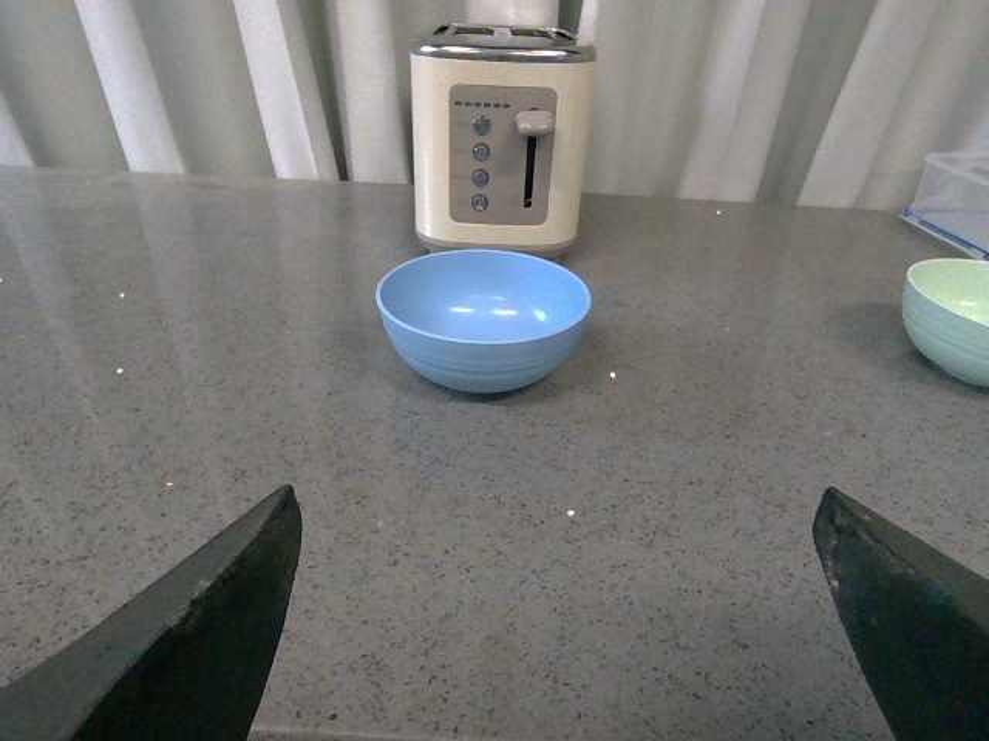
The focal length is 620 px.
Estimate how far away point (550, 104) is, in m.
0.483
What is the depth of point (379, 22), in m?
0.673
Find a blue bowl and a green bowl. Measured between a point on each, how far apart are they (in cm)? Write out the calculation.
Blue bowl: pixel (482, 320), depth ≈ 45.6 cm
Green bowl: pixel (951, 317), depth ≈ 39.7 cm
Offset in the image plane ≈ 30.6 cm
Depth offset = 45.6 - 39.7 = 5.9 cm
Distance = sqrt(offset in the image plane^2 + depth offset^2) = sqrt(30.6^2 + 5.9^2) = 31.2 cm
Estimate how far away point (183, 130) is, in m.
0.764
